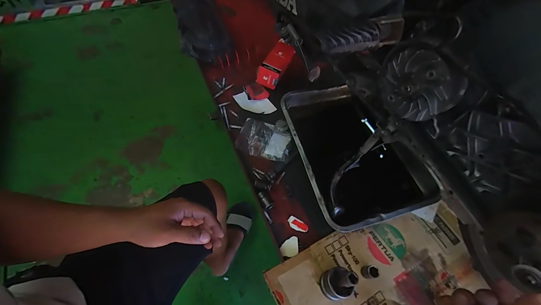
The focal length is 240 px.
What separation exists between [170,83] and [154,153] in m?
0.587

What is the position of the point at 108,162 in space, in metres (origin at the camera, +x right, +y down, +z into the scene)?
(-0.758, 0.047, 1.123)

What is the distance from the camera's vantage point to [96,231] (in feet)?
1.146

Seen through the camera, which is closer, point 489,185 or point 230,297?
point 489,185

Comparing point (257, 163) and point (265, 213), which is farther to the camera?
point (257, 163)

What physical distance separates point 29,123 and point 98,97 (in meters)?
0.358

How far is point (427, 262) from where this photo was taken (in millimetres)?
508

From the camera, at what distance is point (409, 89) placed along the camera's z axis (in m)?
0.362

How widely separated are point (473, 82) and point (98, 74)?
6.026ft

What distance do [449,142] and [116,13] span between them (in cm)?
217.3

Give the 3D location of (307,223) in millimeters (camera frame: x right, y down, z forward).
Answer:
(84, 162, 545)

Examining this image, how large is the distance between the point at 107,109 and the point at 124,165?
23.64 inches

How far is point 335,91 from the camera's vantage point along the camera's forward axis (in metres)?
0.702

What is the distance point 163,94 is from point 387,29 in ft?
5.236

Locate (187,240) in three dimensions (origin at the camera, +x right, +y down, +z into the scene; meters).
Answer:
(-0.124, 0.131, 0.357)

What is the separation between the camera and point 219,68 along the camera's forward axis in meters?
0.769

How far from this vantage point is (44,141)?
1.410 m

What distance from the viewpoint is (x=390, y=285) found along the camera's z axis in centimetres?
48.4

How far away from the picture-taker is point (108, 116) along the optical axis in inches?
59.12

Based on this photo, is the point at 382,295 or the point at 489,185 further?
the point at 382,295

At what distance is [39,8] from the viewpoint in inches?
62.00

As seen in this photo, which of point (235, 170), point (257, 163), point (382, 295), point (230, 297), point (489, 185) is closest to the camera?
point (489, 185)

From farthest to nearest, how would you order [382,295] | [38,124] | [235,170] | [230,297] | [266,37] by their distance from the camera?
[38,124] → [235,170] → [230,297] → [266,37] → [382,295]
